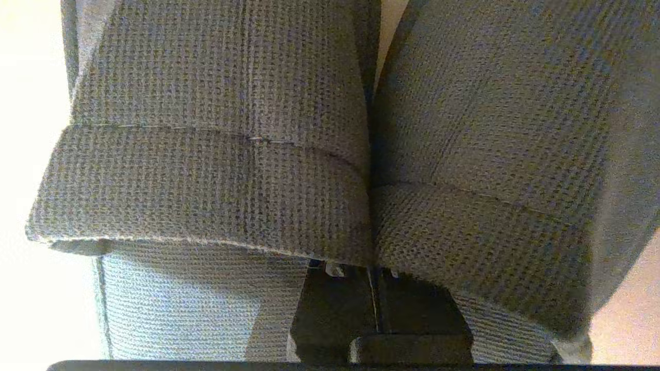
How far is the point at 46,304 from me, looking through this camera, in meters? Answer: 0.217
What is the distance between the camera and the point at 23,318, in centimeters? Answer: 21.9
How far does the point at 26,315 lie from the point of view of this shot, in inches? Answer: 8.6
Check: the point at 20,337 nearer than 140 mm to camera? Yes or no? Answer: no
